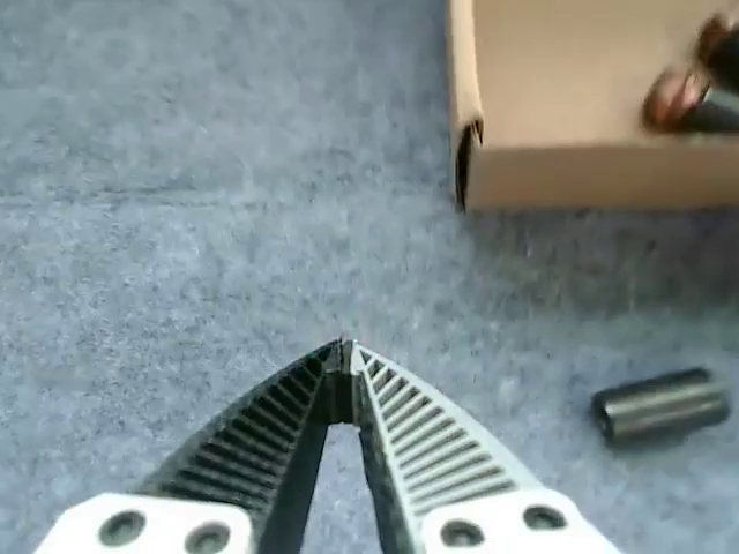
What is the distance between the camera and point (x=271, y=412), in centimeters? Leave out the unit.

10.2

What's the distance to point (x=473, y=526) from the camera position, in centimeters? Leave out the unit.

7.2

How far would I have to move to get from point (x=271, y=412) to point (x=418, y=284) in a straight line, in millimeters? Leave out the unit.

100

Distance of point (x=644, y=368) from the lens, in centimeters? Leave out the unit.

17.3

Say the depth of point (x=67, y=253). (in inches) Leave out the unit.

8.5

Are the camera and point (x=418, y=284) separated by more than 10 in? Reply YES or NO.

NO

